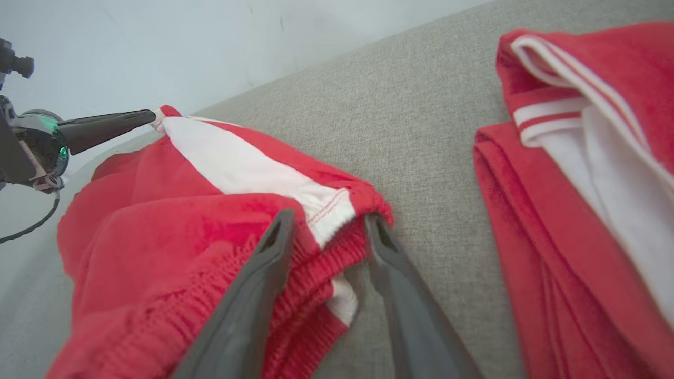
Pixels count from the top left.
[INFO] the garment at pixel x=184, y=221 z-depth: 123 millimetres
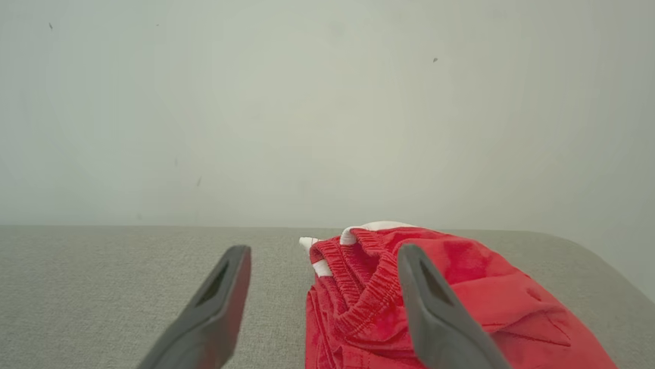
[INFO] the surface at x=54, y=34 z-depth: 547 millimetres
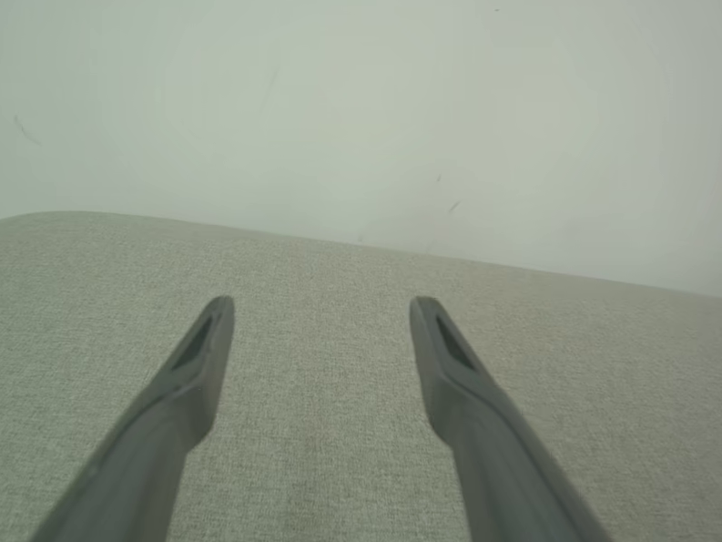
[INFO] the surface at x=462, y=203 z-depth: 606 millimetres
